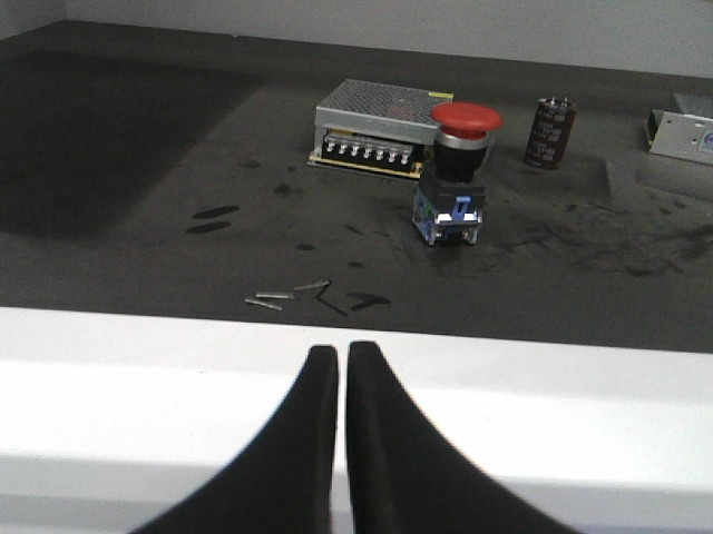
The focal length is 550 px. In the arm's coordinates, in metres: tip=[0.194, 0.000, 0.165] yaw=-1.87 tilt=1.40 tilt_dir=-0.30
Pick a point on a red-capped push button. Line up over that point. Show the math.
Red-capped push button: at (464, 119)
Going straight down, the gripper lands: below the picture
Error right in the picture ≈ 0.066 m
Error up in the picture ≈ 0.198 m
Picture right, in the arm's axes = (cos(yaw), sin(yaw)) = (cos(-1.87), sin(-1.87)) = (-0.295, -0.956)
Picture up, in the arm's axes = (-sin(yaw), cos(yaw)) = (0.956, -0.295)
Move = error right * picture right + error up * picture up = 0.066 * (-0.295, -0.956) + 0.198 * (0.956, -0.295) = (0.170, -0.122) m
Goal = tip + move = (0.194, 0.000) + (0.170, -0.122) = (0.364, -0.122) m
Length of the move = sqrt(0.170^2 + (-0.122)^2) = 0.209 m
Lined up already (within 0.02 m)? 0.209 >= 0.02, so no
